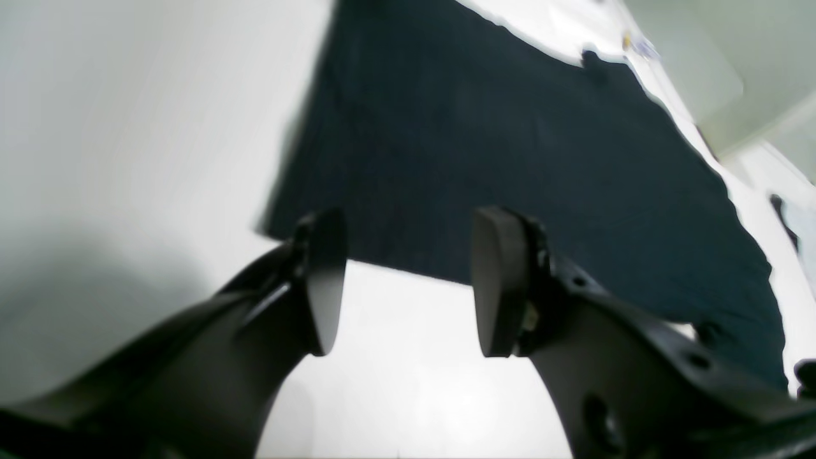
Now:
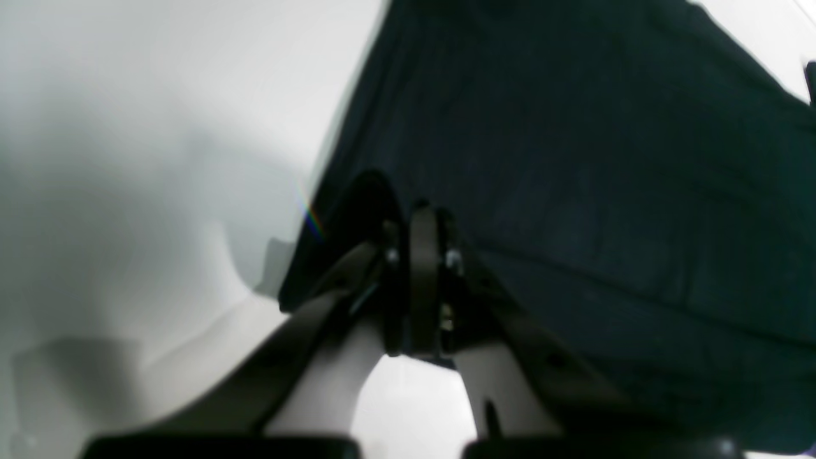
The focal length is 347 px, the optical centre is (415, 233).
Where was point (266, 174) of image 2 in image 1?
[230, 31]
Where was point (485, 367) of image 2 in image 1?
on the gripper
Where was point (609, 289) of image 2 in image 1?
[477, 137]
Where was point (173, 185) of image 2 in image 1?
[160, 23]
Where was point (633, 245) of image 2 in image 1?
[490, 119]
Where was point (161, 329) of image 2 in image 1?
[142, 94]
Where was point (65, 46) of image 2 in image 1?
out of view
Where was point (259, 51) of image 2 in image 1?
out of view
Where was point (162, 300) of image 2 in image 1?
[145, 79]
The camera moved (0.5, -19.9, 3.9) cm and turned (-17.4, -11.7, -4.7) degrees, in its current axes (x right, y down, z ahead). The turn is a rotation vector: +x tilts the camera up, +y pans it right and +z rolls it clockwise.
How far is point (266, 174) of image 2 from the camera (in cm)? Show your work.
Same point in image 1: (230, 31)
Lens distortion: small
Corrected for the turn = (230, 31) rotated by (17.4, 11.7, 4.7) degrees = (302, -132)
Disparity in y = -132 - 174 = -306 px
Pixels from centre = -132 - 233 = -365 px
Depth = (focal length · move down - pixels from centre · move ahead) / disparity = (347 · (-19.9) - (-365) · 3.9) / (-306) = (-6905.3 - (-1423.5)) / (-306) = -5481.8 / (-306) = 17.9 cm
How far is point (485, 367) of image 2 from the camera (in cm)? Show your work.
Same point in image 1: it moves with the camera, so can't triangulate
Depth by eye ≈ 7.7 cm
